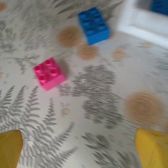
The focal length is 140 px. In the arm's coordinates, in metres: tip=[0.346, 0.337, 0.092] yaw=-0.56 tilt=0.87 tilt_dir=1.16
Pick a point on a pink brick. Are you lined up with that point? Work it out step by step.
Pink brick: at (49, 73)
Going straight down, the gripper lands at: (88, 139)
Gap right in the picture ~ -0.044 m
Gap up in the picture ~ 0.078 m
Picture right, in the arm's axes = (cos(yaw), sin(yaw)) = (cos(-0.56), sin(-0.56)) = (0.847, -0.531)
Picture up, in the arm's axes = (-sin(yaw), cos(yaw)) = (0.531, 0.847)
Move = gap right * picture right + gap up * picture up = -0.044 * (0.847, -0.531) + 0.078 * (0.531, 0.847) = (0.004, 0.089) m
Target = tip + move = (0.346, 0.337) + (0.004, 0.089) = (0.350, 0.426) m
Distance to move = sqrt(0.004**2 + 0.089**2) = 0.089 m
Lined up (within 0.02 m)? 0.089 >= 0.02, so no
